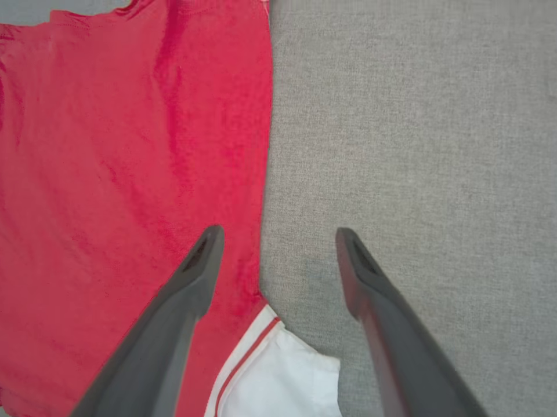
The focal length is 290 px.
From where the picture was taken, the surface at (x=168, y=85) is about 24.1 centimetres away.
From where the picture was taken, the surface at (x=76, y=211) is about 23.7 centimetres away.
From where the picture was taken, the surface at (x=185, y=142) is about 22.9 centimetres away.
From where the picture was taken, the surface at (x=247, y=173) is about 21.7 centimetres away.
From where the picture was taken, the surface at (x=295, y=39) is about 23.2 centimetres away.
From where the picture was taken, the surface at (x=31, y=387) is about 23.4 centimetres away.
